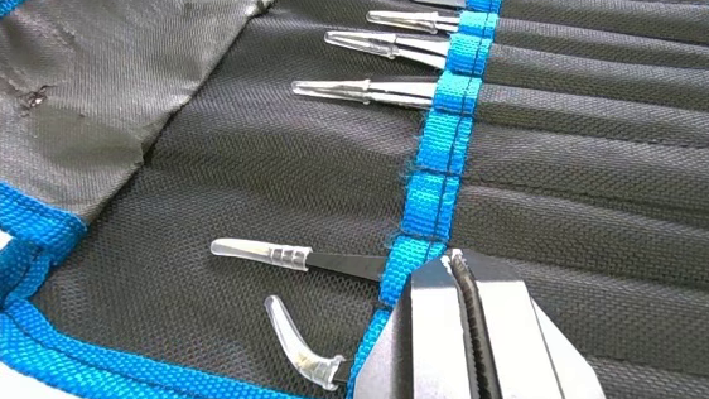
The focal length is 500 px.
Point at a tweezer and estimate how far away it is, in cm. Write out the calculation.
Position in the image: (387, 46)
Endpoints: (325, 40), (446, 54)
Apparent size = √((446 - 325)² + (54 - 40)²) = 122 px
Physical size ≈ 4.2 cm
Depth = focal length · physical size / apparent size = 500 · 4.2 / 122 = 17.2 cm
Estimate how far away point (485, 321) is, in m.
0.070
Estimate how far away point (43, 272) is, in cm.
11.9
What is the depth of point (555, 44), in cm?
17.3
